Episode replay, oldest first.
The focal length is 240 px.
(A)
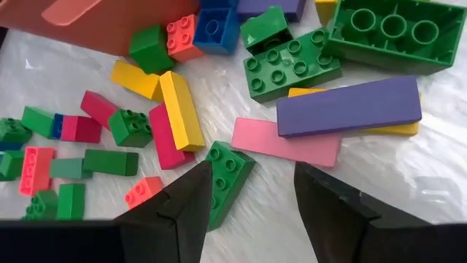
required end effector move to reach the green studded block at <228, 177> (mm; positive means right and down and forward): (-14, 39, 59)
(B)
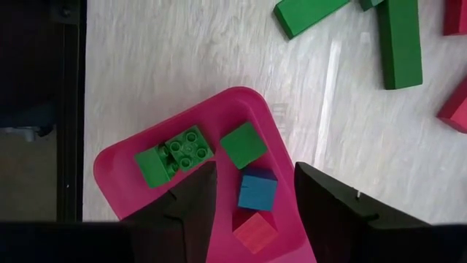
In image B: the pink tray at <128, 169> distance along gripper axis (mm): 97
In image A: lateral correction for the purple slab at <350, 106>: right
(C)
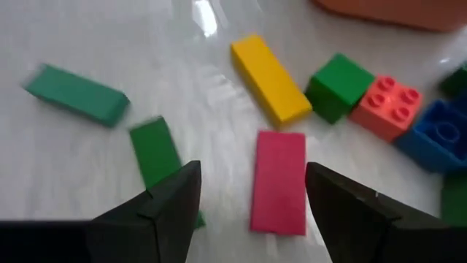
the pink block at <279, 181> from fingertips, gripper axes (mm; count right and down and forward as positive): (17, 21, 25)
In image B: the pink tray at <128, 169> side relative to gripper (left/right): left
